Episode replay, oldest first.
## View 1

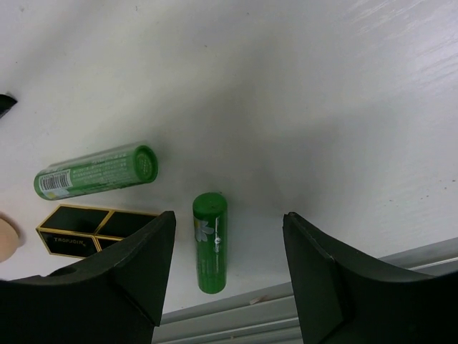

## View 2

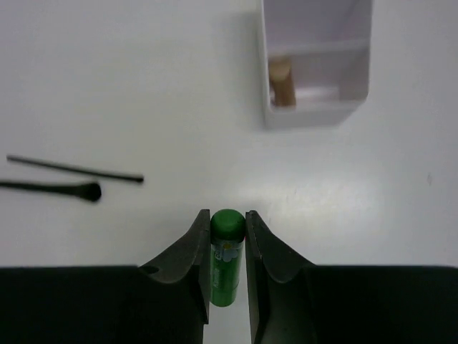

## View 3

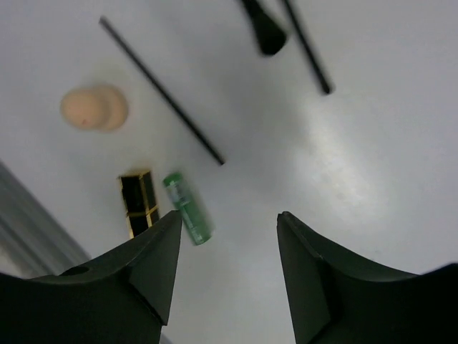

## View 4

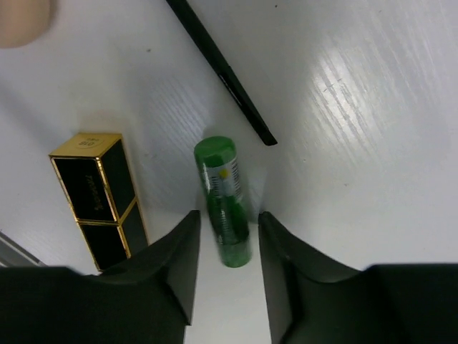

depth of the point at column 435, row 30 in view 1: 0.096 m
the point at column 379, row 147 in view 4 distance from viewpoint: 0.122 m
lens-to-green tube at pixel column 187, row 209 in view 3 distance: 0.250 m
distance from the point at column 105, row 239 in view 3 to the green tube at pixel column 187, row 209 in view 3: 0.108 m
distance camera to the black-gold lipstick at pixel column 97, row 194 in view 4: 0.126 m
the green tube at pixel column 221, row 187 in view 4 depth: 0.122 m
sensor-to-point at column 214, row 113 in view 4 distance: 0.122 m
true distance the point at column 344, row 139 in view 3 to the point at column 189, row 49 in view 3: 0.148 m
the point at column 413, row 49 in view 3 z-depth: 0.207 m
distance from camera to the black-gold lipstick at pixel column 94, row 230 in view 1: 0.159 m
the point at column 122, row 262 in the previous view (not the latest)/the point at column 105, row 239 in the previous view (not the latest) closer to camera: the point at column 122, row 262 in the previous view (not the latest)
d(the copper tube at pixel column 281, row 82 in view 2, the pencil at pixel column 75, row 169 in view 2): 0.259 m
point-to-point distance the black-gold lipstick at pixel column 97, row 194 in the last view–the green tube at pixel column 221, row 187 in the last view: 0.056 m
